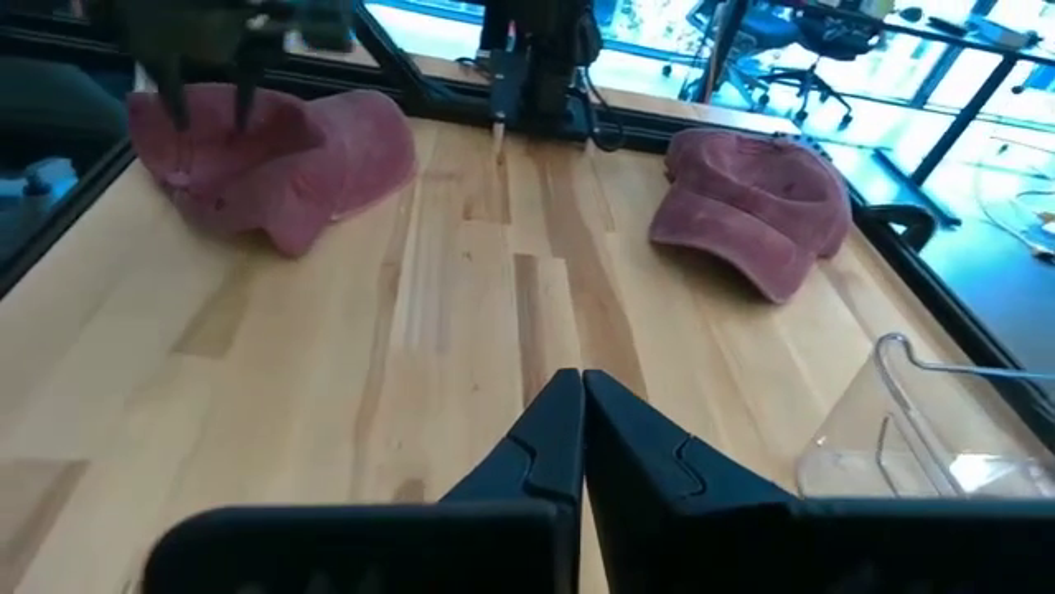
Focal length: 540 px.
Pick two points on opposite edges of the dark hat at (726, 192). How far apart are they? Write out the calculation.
Real size ≈ 19.7 cm
Endpoints: (666, 162), (838, 249)
Apparent size = √((838 − 666)² + (249 − 162)²) = 193 px
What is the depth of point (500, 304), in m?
0.40
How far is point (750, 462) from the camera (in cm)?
34.2
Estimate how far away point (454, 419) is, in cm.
32.2
